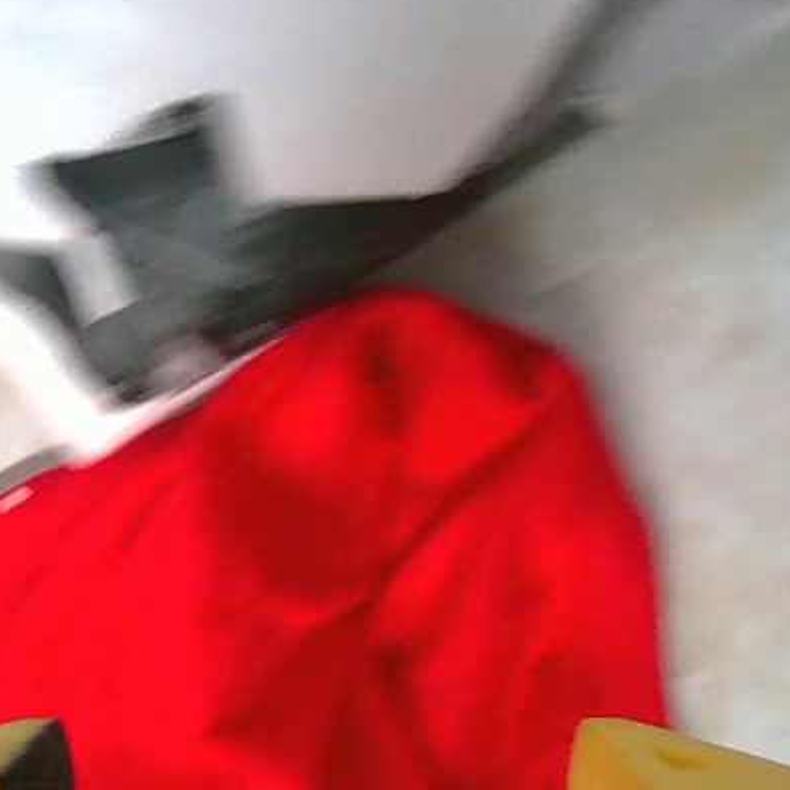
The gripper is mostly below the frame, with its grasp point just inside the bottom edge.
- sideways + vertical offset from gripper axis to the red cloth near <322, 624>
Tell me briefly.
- Shift 0.002 m right and 0.055 m down.
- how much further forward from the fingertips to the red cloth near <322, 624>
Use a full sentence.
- Ignoring sideways offset, the red cloth near <322, 624> is ahead of the fingertips along the tool axis by 0.097 m.
